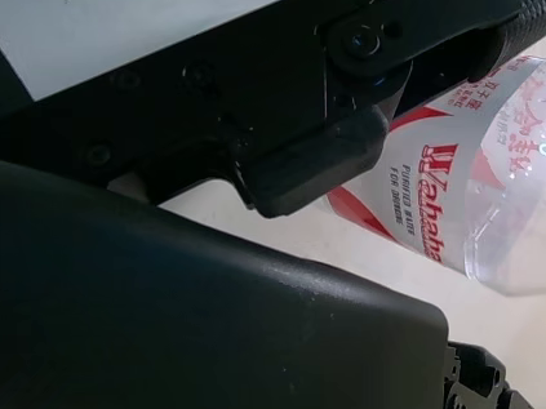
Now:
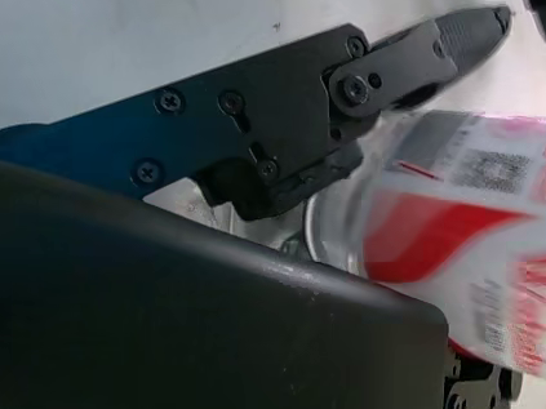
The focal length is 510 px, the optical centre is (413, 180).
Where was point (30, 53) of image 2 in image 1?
out of view
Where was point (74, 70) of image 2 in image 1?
out of view
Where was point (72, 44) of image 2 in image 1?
out of view
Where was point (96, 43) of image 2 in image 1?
out of view
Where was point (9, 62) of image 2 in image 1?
out of view
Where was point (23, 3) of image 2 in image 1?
out of view
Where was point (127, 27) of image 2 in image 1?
out of view
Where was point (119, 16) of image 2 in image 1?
out of view
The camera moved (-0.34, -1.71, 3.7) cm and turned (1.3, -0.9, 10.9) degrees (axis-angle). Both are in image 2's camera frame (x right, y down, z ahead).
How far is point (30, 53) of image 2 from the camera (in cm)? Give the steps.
Same point in image 1: out of view, so can't triangulate
Estimated depth ≈ 11.1 cm
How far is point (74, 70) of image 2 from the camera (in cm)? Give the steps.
Same point in image 1: out of view, so can't triangulate
Estimated depth ≈ 11.9 cm
